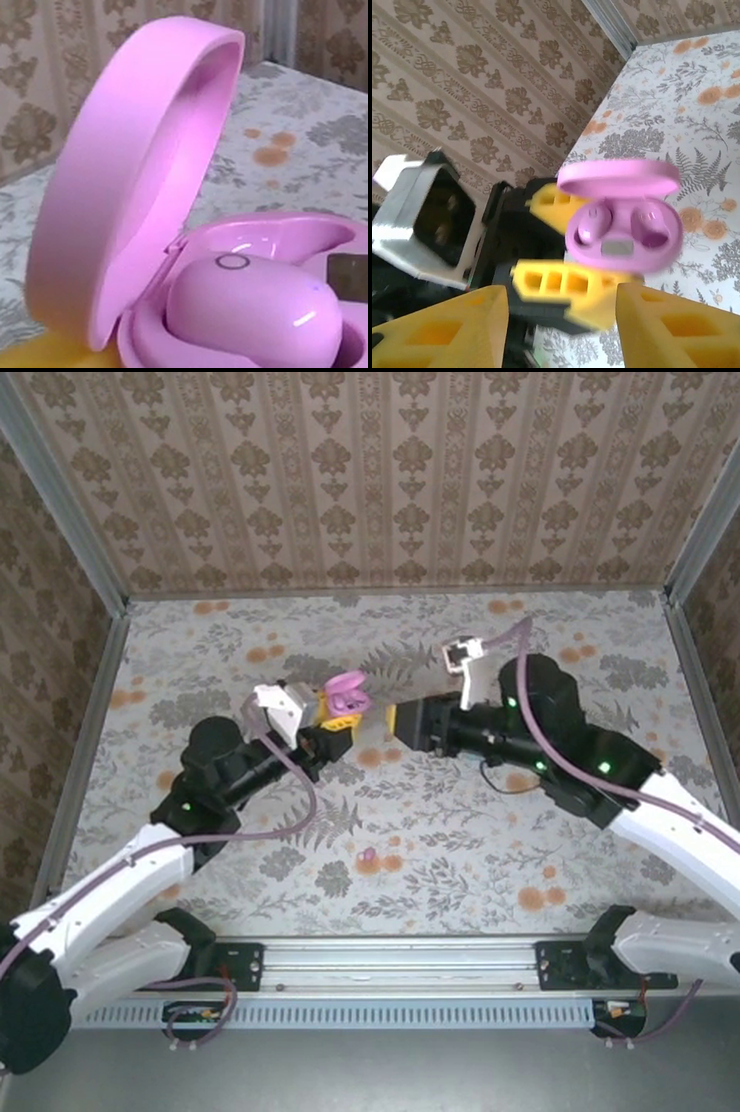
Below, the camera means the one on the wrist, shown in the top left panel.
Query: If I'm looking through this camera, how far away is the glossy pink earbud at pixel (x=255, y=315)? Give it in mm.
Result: The glossy pink earbud at pixel (x=255, y=315) sits about 63 mm away.
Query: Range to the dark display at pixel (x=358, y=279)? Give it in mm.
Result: I'd estimate 81 mm.
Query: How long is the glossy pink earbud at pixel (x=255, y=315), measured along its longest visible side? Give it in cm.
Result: 2.0 cm.
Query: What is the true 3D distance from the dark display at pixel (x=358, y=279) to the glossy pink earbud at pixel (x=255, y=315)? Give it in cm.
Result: About 2.2 cm.
